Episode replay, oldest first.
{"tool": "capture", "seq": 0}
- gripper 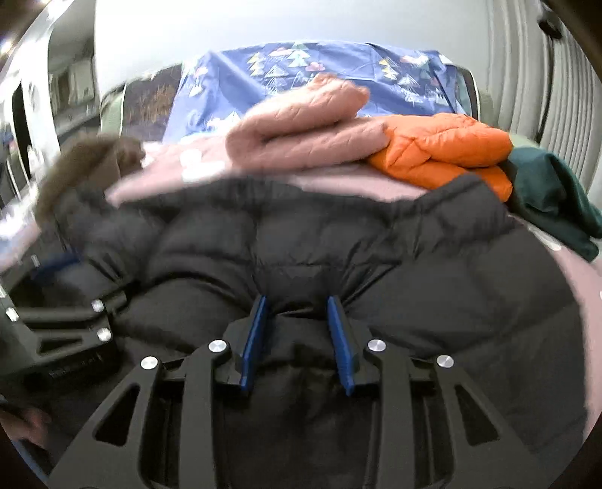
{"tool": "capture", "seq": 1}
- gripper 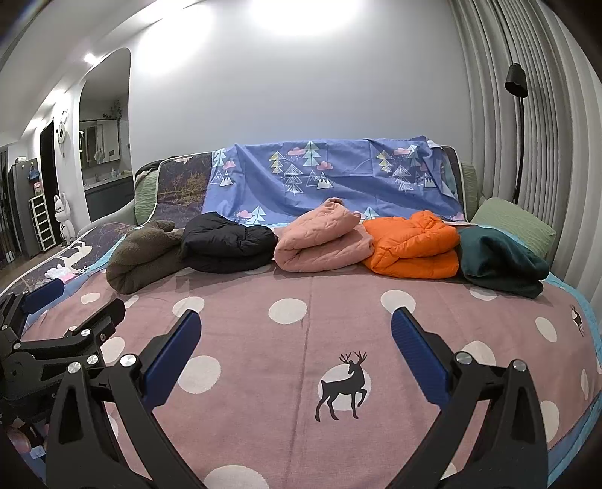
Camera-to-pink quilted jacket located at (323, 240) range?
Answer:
Roughly 51.7 centimeters
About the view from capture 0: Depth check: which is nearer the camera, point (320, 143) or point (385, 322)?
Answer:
Point (385, 322)
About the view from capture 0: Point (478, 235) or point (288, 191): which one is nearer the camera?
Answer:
Point (478, 235)
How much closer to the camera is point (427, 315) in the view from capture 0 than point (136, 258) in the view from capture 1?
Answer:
40.0 centimeters
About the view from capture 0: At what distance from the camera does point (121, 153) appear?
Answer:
Roughly 33.7 centimeters
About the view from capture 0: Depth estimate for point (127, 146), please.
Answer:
Roughly 36.7 centimeters
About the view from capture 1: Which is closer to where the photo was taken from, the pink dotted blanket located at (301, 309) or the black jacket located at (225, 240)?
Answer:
The pink dotted blanket
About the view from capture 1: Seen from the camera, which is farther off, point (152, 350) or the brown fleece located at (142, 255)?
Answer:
The brown fleece located at (142, 255)
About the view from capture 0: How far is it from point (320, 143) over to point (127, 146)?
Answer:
Roughly 41.3 centimeters
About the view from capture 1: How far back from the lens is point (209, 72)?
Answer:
Roughly 126.3 centimeters
